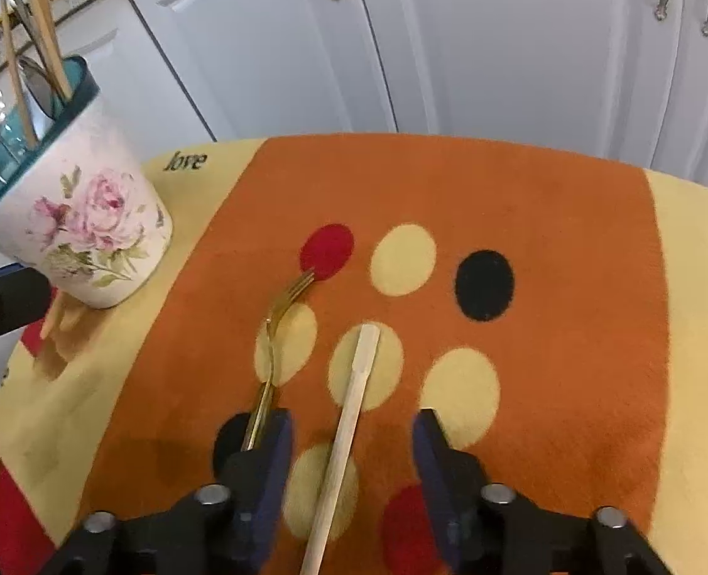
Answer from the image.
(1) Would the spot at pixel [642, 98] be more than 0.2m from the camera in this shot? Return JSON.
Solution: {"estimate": true}
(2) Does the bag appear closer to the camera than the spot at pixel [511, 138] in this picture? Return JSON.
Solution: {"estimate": null}
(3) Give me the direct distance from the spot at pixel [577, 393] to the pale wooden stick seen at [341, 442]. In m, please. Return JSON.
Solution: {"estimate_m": 0.093}
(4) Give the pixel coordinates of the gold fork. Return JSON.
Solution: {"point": [288, 298]}
